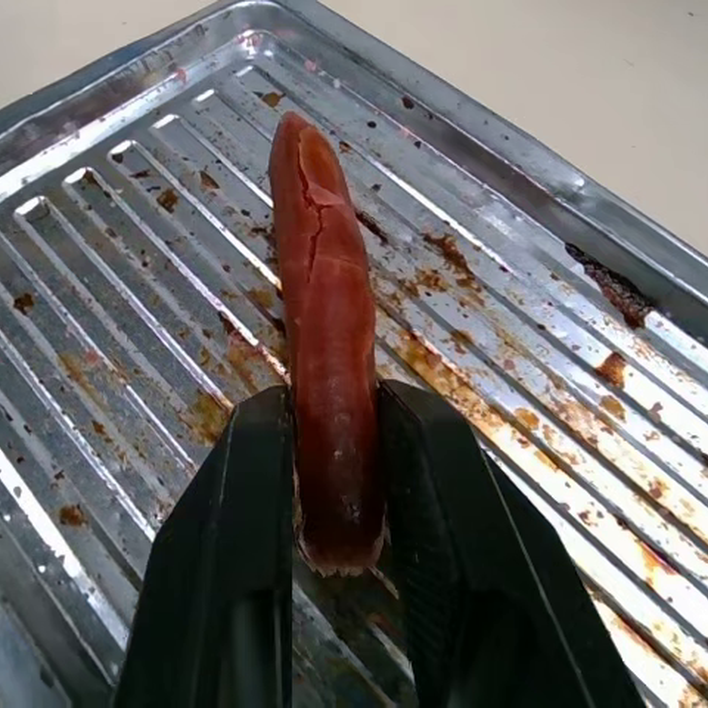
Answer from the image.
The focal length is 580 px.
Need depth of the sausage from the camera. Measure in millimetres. 106 millimeters.
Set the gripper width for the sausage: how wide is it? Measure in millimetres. 15 millimeters.
